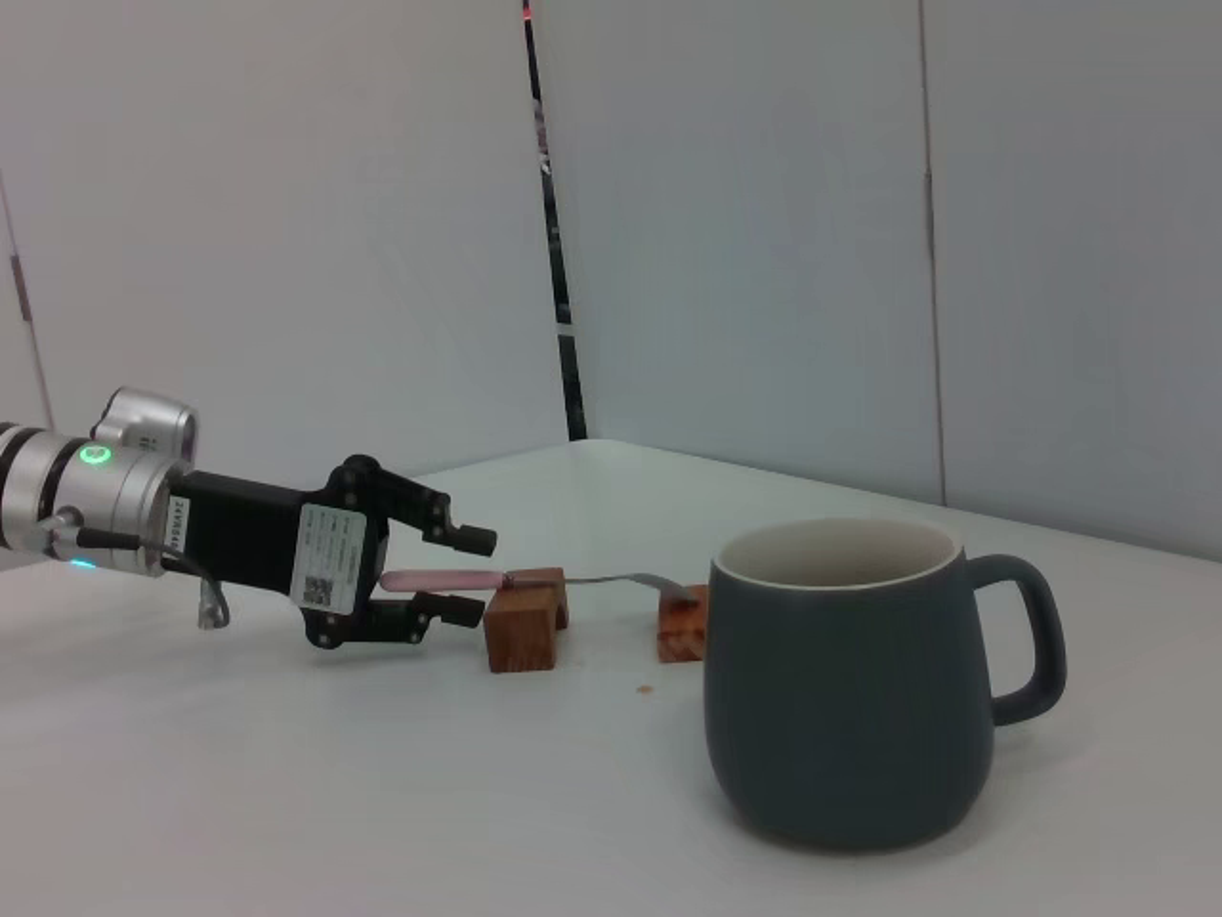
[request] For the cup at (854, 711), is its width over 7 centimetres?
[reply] yes
